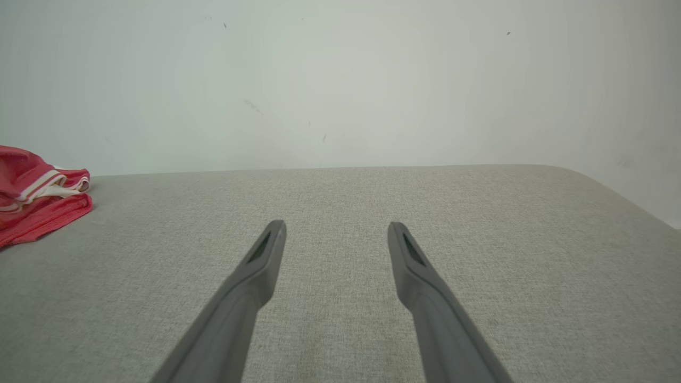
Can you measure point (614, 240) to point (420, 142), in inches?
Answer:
About 16 inches
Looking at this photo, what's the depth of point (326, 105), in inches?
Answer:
About 23 inches
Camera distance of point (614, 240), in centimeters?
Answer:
About 24 centimeters
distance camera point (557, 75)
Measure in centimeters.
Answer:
About 51 centimeters
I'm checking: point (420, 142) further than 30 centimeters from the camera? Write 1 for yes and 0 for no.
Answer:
1
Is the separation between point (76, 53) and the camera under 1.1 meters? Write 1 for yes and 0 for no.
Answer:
1
